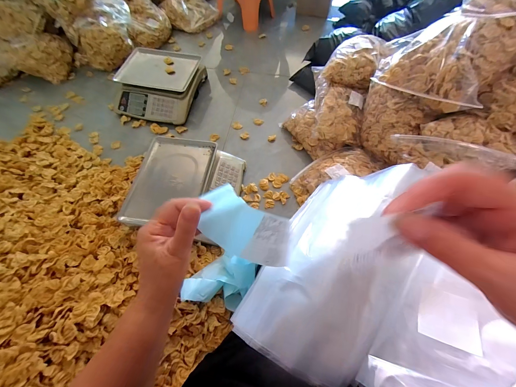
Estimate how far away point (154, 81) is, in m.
0.990
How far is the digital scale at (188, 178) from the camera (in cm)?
79.8
